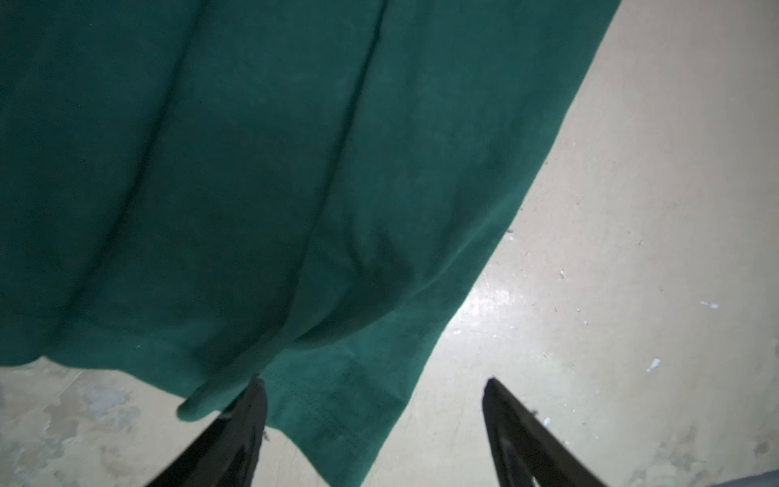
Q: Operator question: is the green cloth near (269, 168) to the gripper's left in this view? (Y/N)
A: Y
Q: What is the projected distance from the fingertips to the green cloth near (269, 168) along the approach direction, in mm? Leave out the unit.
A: 65
